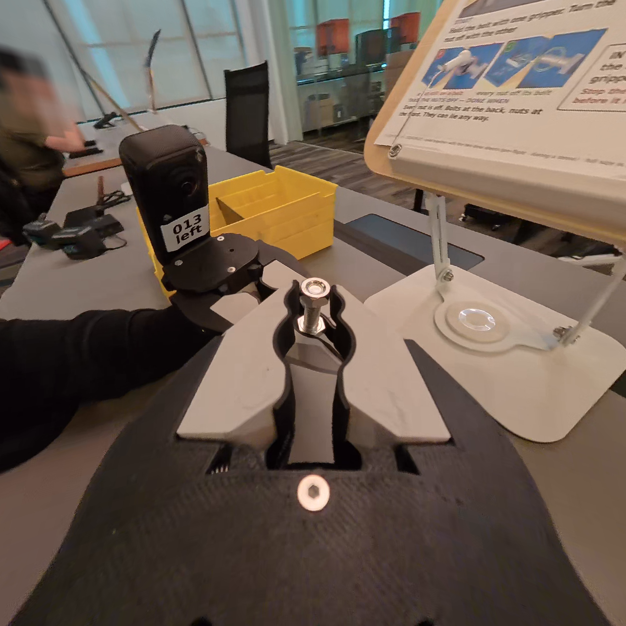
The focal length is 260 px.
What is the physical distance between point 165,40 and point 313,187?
5.13 meters

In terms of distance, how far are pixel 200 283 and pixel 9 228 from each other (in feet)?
6.80

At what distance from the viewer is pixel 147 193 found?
0.15m

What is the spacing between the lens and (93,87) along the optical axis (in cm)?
347.3

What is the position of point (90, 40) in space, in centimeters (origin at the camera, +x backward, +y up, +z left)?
(-327.3, 339.5, 277.3)

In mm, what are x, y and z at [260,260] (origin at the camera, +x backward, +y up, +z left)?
(-210, 42, 42)

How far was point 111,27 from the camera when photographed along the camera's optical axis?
330.2 cm

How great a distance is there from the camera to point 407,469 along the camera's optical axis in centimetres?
6.1

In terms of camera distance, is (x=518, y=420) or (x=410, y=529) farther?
(x=518, y=420)

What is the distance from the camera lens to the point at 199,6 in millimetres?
3586

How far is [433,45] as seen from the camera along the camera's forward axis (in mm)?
250

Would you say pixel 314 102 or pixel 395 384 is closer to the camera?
pixel 395 384

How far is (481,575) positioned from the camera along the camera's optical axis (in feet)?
0.13

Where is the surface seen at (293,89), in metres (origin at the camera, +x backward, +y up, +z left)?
(-4.308, 3.671, 0.313)

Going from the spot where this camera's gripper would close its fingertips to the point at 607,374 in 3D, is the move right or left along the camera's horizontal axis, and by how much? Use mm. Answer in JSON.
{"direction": "right", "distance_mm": 268}

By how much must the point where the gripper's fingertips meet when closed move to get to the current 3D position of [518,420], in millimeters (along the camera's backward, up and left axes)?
(-68, -104, -172)

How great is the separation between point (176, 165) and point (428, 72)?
254mm

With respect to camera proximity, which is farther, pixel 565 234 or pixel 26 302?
pixel 565 234

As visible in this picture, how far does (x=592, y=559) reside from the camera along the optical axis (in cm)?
16.0

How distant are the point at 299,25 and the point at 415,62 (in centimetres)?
556.0

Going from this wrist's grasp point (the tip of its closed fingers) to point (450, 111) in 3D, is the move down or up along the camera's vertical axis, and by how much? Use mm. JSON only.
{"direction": "up", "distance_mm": 154}

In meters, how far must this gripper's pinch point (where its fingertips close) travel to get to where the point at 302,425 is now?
0.15

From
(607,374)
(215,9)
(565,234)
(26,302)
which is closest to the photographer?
(607,374)

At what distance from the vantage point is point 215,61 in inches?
155.58

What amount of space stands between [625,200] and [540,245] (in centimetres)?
193.0

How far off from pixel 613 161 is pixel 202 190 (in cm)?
24.0

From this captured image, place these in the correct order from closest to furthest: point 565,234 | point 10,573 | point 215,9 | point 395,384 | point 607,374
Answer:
point 395,384, point 10,573, point 607,374, point 565,234, point 215,9
